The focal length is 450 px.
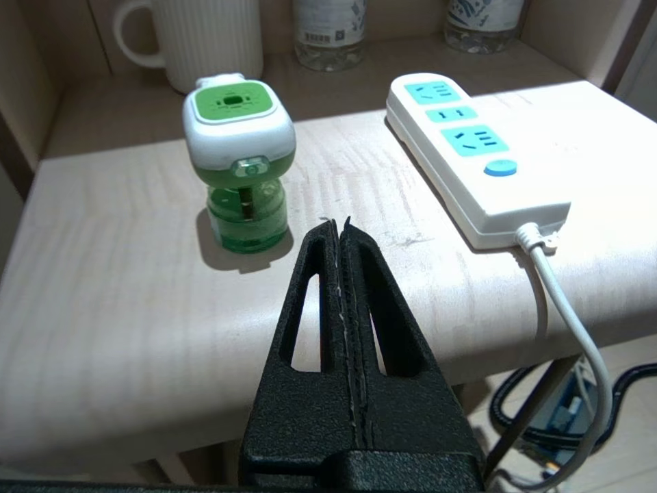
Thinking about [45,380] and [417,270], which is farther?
[417,270]

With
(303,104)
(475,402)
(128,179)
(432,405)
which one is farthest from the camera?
(475,402)

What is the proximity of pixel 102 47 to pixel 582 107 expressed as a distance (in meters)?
0.42

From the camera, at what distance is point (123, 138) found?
330 mm

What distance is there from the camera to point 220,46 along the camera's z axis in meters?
0.35

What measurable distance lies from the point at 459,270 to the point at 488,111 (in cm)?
18.3

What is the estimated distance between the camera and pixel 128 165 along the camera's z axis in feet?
1.00

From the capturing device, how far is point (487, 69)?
1.396 ft

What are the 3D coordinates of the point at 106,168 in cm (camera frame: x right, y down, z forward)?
(-15.5, -5.4, 30.0)

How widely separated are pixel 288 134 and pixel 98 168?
0.17 m

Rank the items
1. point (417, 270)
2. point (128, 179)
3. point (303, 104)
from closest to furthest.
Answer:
point (417, 270), point (128, 179), point (303, 104)

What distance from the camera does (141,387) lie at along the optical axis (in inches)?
7.73

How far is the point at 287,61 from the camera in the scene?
43.3cm

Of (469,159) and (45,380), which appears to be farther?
(469,159)

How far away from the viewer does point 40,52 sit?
1.152 feet

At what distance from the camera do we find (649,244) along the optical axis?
26.1 centimetres

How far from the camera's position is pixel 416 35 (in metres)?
0.48

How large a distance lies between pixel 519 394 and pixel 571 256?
77.1 cm

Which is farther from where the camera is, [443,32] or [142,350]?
[443,32]

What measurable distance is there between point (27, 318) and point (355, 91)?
302 millimetres

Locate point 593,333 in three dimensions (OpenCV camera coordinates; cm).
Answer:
(14.9, 4.9, 26.0)

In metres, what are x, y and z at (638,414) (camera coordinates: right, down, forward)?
(0.605, 0.329, 0.905)

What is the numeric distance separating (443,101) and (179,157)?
7.41 inches
